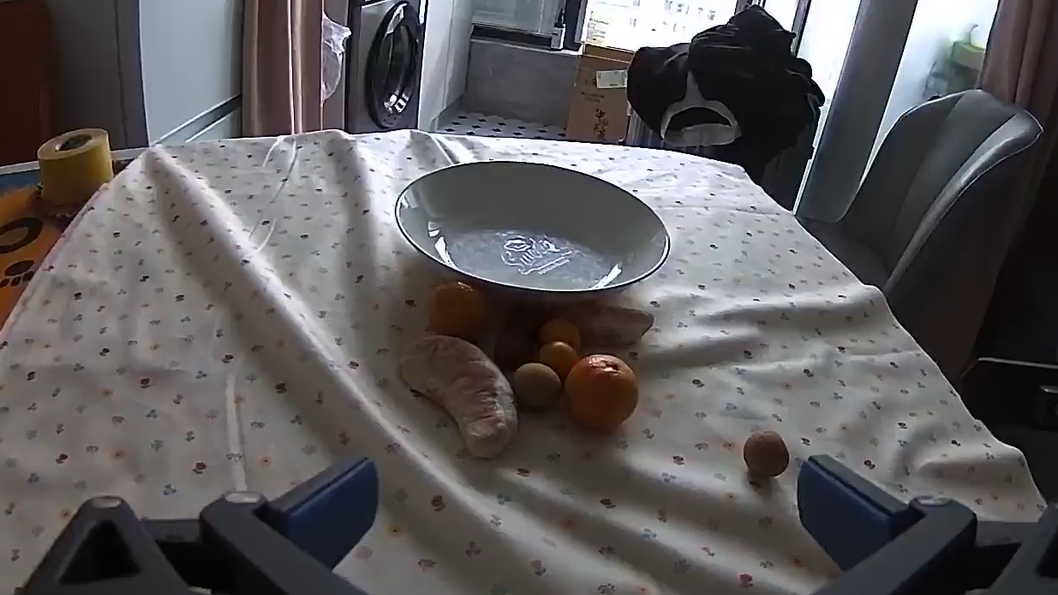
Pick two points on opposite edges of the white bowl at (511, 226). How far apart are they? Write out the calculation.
Actual size ≈ 20.9 cm
Opposite edges: (396, 209), (669, 246)
Size in the image = √((669 − 396)² + (246 − 209)²) = 275 px
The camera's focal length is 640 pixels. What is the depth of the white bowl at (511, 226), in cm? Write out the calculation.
Depth = focal length × actual size / size in the image = 640 × 20.9 / 275 = 48.6 cm
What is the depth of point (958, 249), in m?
1.053
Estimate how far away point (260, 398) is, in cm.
32.6
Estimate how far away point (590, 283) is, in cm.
47.5
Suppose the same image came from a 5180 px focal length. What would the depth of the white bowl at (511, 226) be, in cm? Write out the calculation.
Depth = focal length × actual size / size in the image = 5180 × 20.9 / 275 = 393.7 cm
